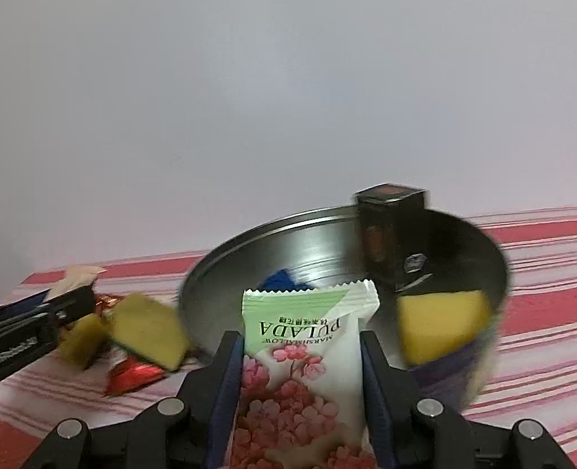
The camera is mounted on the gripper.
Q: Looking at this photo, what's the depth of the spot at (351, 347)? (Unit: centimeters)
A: That's 11 centimeters.
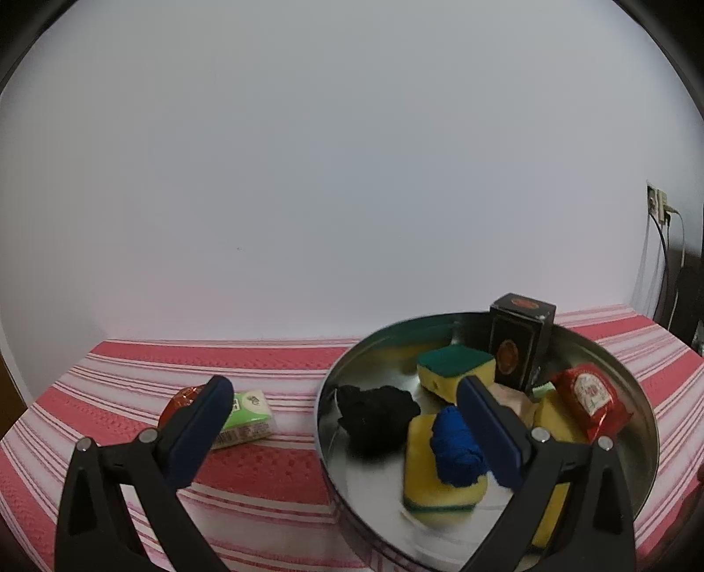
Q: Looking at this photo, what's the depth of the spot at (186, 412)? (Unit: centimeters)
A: That's 7 centimeters.
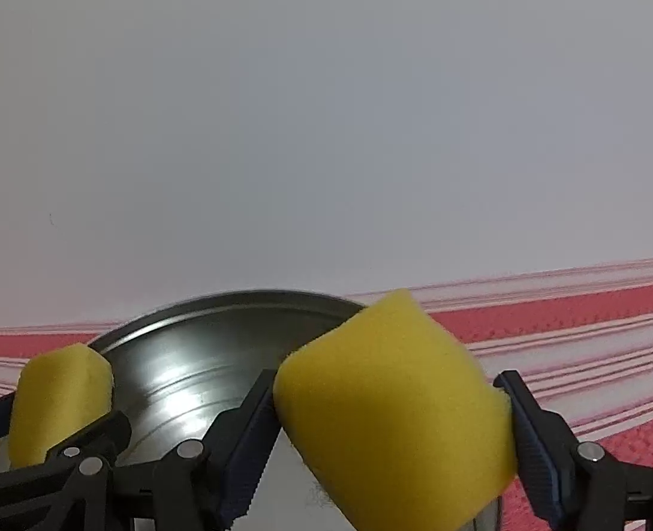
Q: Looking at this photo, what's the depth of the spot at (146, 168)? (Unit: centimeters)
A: That's 35 centimeters.
